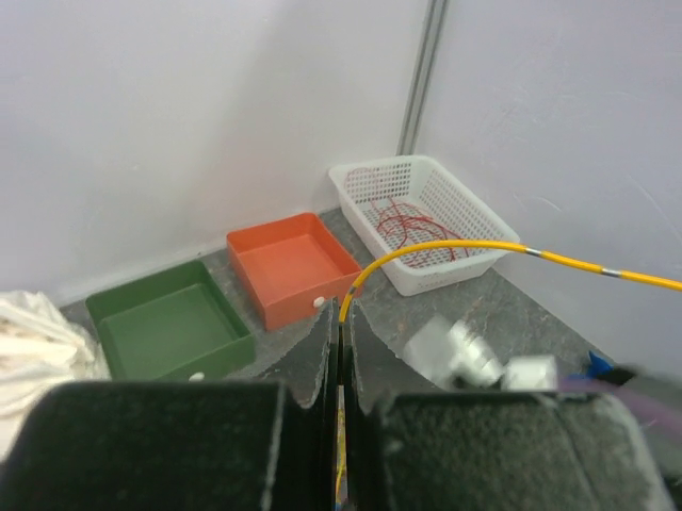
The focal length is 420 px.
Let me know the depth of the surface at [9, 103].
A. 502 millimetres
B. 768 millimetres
A.
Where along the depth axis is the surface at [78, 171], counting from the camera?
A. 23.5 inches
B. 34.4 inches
A.
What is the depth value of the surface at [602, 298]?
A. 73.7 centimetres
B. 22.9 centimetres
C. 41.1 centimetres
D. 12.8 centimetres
A.
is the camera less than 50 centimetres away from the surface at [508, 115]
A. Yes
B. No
B.
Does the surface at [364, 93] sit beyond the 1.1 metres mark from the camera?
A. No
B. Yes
A.
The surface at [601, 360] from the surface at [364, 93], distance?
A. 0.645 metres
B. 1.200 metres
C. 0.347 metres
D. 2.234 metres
A.
